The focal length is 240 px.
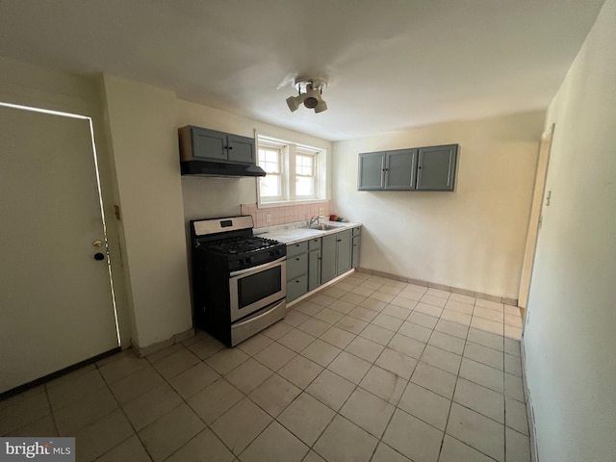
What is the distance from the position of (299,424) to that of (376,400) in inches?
22.5

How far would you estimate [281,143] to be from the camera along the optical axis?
11.8ft

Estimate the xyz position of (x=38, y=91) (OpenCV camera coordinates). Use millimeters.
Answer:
(-1878, -967, 1691)

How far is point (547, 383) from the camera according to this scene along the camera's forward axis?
1343 millimetres

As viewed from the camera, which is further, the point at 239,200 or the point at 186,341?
the point at 239,200

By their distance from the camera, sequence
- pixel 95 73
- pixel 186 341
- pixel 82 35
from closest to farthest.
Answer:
pixel 82 35 → pixel 95 73 → pixel 186 341

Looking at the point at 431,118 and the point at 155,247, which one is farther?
the point at 431,118

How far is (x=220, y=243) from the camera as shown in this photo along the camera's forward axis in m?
2.64

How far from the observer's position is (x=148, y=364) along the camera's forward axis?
2094mm

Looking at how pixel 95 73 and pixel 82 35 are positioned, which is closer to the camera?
pixel 82 35

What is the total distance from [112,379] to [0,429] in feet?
1.81

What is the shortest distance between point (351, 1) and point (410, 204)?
2.98 m

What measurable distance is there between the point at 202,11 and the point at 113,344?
265 cm

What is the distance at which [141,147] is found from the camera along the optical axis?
6.60ft

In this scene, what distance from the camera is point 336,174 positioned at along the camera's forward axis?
14.6 ft

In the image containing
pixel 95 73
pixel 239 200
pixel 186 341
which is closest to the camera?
pixel 95 73

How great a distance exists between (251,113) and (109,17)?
1.63 metres

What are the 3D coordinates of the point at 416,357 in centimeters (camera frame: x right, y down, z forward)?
(97, 113, 217)

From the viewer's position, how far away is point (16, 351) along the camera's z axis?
176cm

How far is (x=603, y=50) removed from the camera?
1.11 metres

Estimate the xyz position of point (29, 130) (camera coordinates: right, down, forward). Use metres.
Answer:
(-1.94, -0.70, 1.69)

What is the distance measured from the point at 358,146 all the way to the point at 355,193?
79cm

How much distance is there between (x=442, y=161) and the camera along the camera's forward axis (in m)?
3.19
